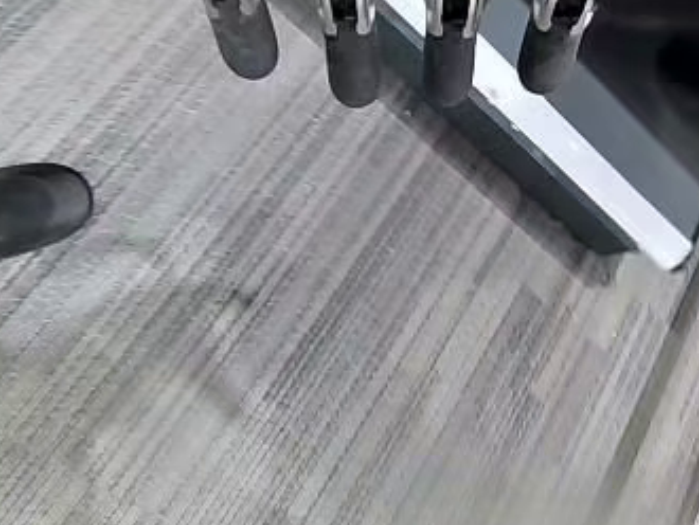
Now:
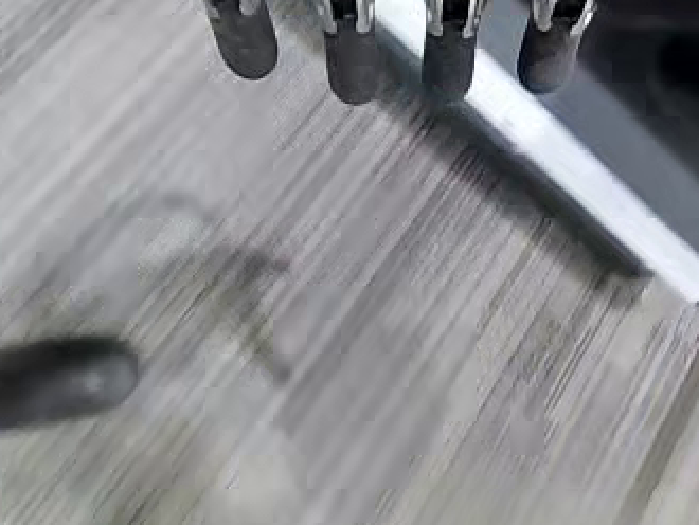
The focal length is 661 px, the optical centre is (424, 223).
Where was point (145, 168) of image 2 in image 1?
[138, 138]
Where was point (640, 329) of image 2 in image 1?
[616, 305]
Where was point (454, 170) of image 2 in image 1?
[437, 148]
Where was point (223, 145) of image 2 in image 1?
[216, 117]
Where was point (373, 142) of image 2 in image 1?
[360, 121]
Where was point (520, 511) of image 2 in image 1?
[507, 482]
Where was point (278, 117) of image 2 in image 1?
[270, 92]
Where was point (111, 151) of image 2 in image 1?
[104, 120]
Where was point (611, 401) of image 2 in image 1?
[591, 374]
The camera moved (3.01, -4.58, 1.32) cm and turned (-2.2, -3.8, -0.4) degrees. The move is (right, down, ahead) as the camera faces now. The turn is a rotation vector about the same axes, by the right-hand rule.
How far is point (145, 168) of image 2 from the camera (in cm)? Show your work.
Same point in image 1: (138, 138)
Lens distortion: small
Corrected for the turn = (138, 138) rotated by (2.2, 3.8, 0.4) degrees = (188, 113)
Shift in y = 113 − 168 = -55 px
Pixels from centre = 113 − 223 = -110 px
Depth = (focal length × move down − pixels from centre × move ahead) ÷ shift = (661 × (-4.58) − (-110) × 1.32) ÷ (-55) = (-3027.38 − (-145.2)) ÷ (-55) = -2882.18 ÷ (-55) = 52.4 cm
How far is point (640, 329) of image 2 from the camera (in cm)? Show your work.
Same point in image 1: (616, 305)
Lens distortion: small
Corrected for the turn = (616, 305) rotated by (2.2, 3.8, 0.4) degrees = (663, 282)
Shift in y = 282 − 329 = -47 px
Pixels from centre = 282 − 223 = 59 px
Depth = (focal length × move down − pixels from centre × move ahead) ÷ shift = (661 × (-4.58) − 59 × 1.32) ÷ (-47) = (-3027.38 − 77.88) ÷ (-47) = -3105.26 ÷ (-47) = 66.1 cm
